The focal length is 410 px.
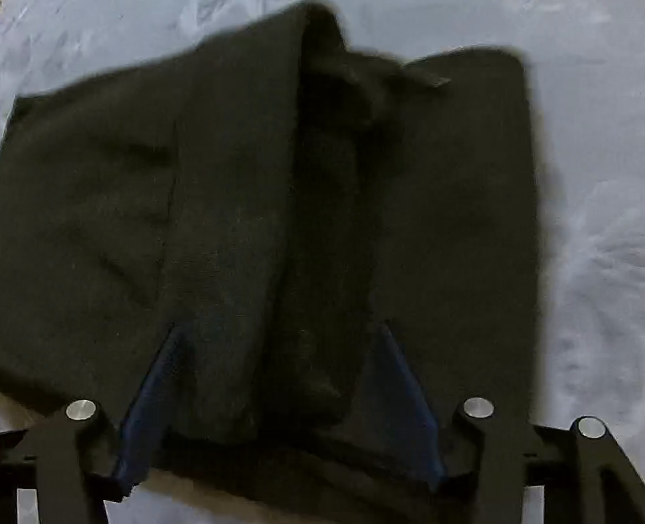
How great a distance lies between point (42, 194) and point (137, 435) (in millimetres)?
182

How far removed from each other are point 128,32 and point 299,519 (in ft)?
1.151

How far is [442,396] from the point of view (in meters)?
0.082

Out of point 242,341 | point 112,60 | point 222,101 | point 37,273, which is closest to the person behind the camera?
point 242,341

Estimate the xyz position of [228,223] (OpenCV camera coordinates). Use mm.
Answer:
(-28, -12, 122)

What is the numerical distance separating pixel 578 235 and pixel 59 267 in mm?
224

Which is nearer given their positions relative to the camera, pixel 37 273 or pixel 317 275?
pixel 317 275

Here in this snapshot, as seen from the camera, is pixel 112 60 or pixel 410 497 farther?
pixel 112 60

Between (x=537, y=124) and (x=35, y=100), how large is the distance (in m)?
0.319

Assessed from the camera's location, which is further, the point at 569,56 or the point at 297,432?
the point at 569,56

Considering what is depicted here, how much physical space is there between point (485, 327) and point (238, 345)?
75 millimetres

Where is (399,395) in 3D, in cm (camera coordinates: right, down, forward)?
(1.8, 3.1, 9.1)

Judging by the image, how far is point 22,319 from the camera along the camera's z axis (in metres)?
0.164

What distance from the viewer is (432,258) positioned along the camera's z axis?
0.131 meters

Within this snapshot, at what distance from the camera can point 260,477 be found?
136 millimetres

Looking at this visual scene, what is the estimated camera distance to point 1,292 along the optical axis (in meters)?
0.176

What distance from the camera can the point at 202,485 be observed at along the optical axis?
0.147m

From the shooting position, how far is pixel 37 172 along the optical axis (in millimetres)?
195

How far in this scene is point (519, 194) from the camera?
0.421 feet

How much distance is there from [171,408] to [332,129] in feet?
0.342

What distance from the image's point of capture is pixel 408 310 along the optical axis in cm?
12.7

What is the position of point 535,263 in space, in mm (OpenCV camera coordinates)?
(71, 2, 123)

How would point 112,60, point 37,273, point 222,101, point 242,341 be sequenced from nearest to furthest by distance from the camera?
point 242,341, point 222,101, point 37,273, point 112,60
